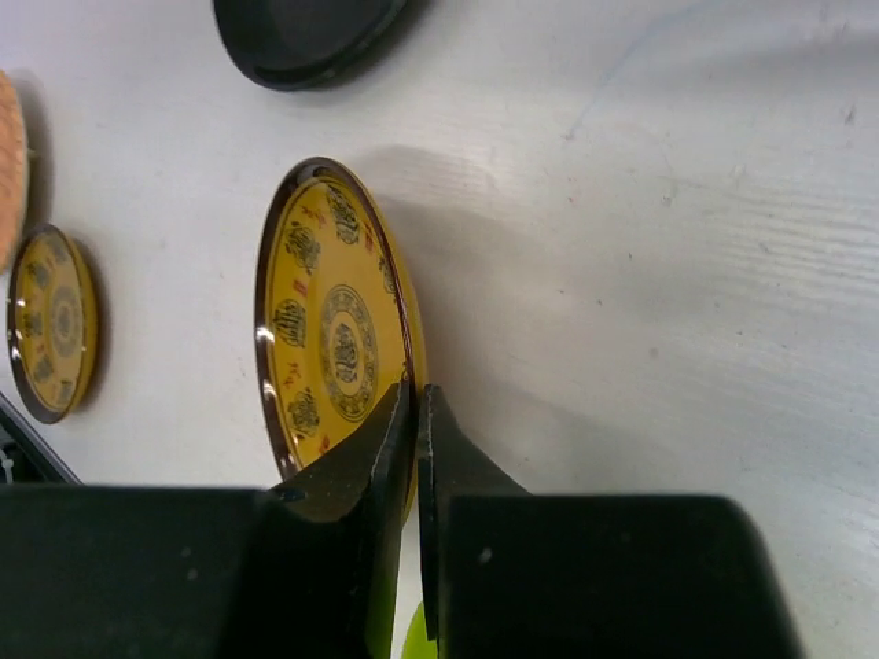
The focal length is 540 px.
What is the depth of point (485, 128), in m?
0.202
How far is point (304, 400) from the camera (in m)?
0.235
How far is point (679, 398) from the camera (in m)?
0.164
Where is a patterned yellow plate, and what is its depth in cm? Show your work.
Position in the image: (50, 302)
Edges: (52, 227), (52, 422)
Size in pixels = 422 - 227 = 195 px
Real size ≈ 14.9 cm
Distance = focal length * real size / size in pixels = 540 * 14.9 / 195 = 41.3 cm
